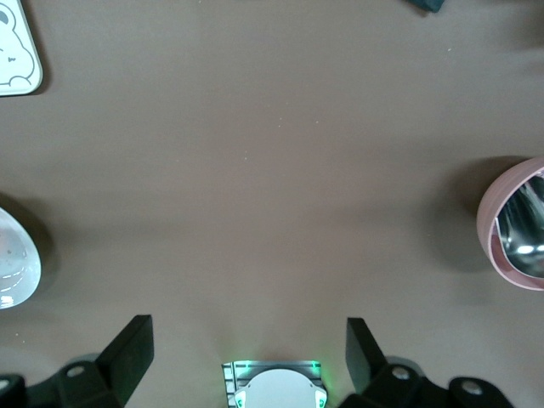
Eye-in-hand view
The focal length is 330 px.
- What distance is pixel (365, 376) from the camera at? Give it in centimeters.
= 11.7
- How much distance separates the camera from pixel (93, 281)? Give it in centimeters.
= 58.9
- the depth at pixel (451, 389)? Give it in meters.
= 0.097
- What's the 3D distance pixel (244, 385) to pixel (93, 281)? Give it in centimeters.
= 36.3
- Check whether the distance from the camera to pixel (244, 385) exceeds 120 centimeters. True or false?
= False.
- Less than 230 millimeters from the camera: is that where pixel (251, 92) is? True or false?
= False.
